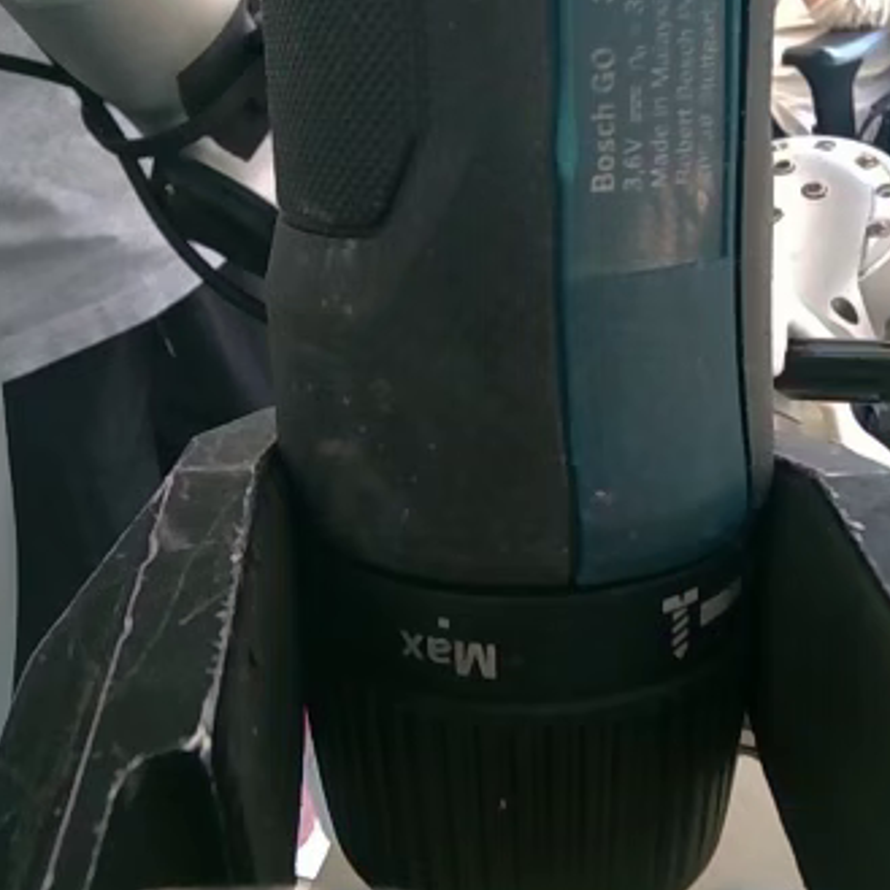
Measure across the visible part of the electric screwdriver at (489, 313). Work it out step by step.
Physical size ≈ 3.5 cm
Edge pixels: (271, 313), (766, 313)
Size in pixels = 766 − 271 = 495 px
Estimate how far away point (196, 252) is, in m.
0.326
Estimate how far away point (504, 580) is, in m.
0.073
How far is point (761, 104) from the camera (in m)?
0.071
